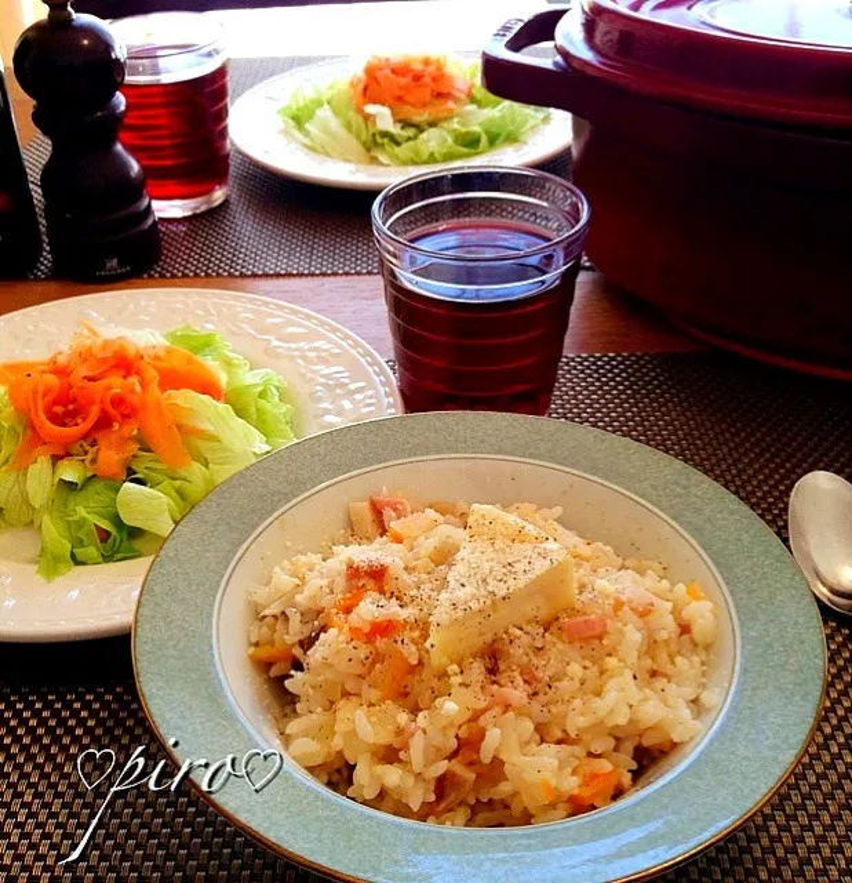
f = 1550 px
1. how big is the cheese risotto lengthwise
Round it. Tell me briefly.
Around 13 cm long.
2. Ignore everything else; how wide is the slice of cheese near (x=498, y=593)? Round it. Tell me briefly.
Just about 3 cm.
3. check: width of the drinking glass near (x=480, y=286) < 20 cm? Reply YES or NO.
YES.
4. Please compare the cheese risotto and the drinking glass near (x=480, y=286) and say which is nearer to the camera. Answer in a sentence.
The cheese risotto is closest.
5. Depth-wise, the silver spoon near (x=823, y=536) or the slice of cheese near (x=498, y=593): which comes first? Answer in a sentence.
It's the slice of cheese.
